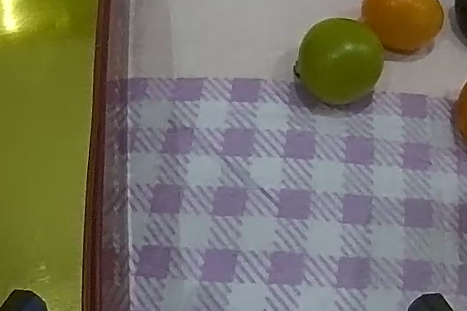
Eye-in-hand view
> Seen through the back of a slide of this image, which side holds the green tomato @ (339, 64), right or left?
Left
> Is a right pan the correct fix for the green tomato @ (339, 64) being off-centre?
Yes
